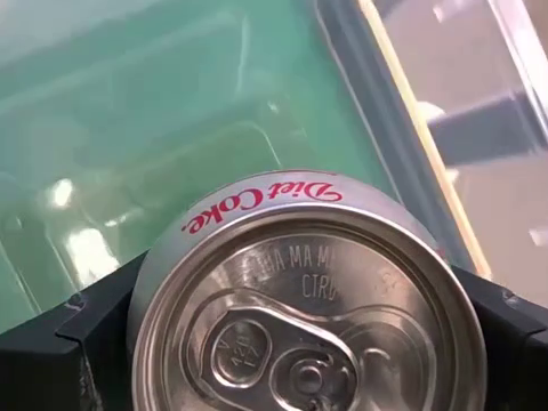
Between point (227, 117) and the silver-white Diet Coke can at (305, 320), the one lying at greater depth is point (227, 117).
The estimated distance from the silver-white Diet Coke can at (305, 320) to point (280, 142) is 20.7 cm.
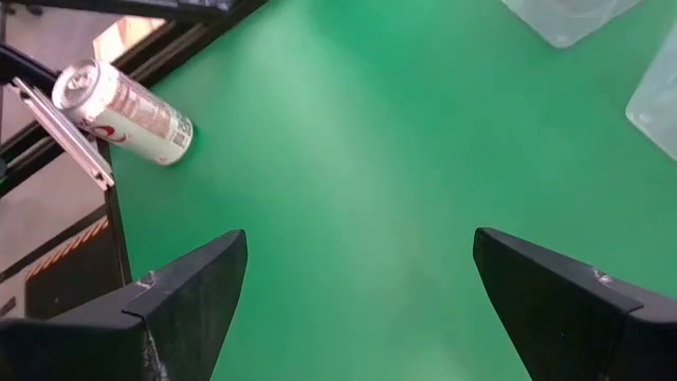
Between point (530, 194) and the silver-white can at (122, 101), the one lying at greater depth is the silver-white can at (122, 101).
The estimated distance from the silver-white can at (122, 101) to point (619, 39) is 43.5 cm.
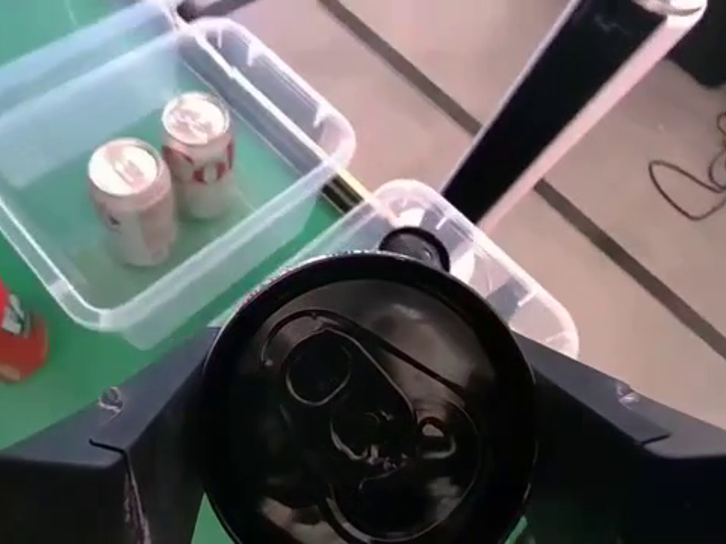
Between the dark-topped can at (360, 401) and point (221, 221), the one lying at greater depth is point (221, 221).
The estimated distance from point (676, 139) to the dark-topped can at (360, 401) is 230.7 cm.
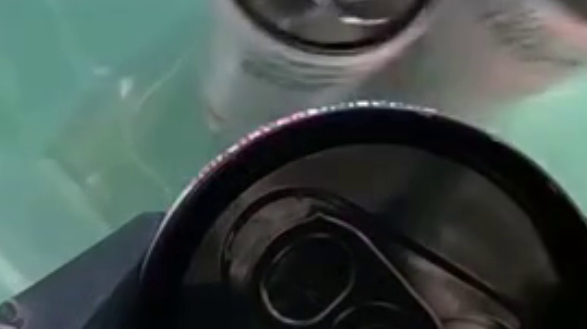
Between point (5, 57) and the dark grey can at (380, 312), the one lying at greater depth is point (5, 57).
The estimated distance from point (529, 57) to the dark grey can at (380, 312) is 12.8 cm.
